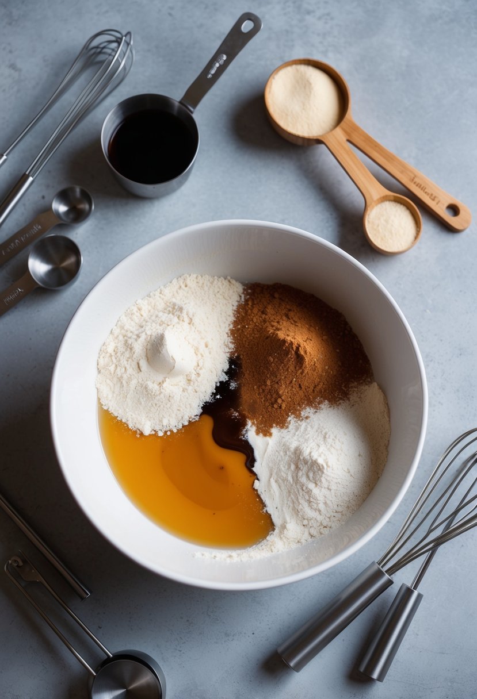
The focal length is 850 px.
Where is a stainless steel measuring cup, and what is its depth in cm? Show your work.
Position in the image: (165, 125)
Endpoints: (120, 182), (255, 15)
Apparent size = √((255 - 120)² + (182 - 15)²) = 215 px
True size ≈ 16.0 cm
Distance = focal length × true size / apparent size = 850 × 16.0 / 215 = 63.3 cm
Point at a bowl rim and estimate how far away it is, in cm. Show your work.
Position in the image: (349, 546)
Endpoints: (195, 224), (298, 579)
Apparent size = √((298 - 195)² + (579 - 224)²) = 370 px
True size ≈ 23.4 cm
Distance = focal length × true size / apparent size = 850 × 23.4 / 370 = 53.8 cm
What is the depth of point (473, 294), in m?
0.642
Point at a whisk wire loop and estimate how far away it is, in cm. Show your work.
Position in the image: (91, 91)
Endpoints: (31, 176), (130, 32)
Apparent size = √((130 - 31)² + (176 - 32)²) = 175 px
True size ≈ 13.4 cm
Distance = focal length × true size / apparent size = 850 × 13.4 / 175 = 65.1 cm
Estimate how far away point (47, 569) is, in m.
0.614
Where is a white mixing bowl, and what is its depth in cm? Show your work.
Position in the image: (241, 265)
Endpoints: (81, 505), (381, 284)
Apparent size = √((381 - 81)² + (505 - 284)²) = 373 px
True size ≈ 25.2 cm
Distance = focal length × true size / apparent size = 850 × 25.2 / 373 = 57.4 cm
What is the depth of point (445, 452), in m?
0.619
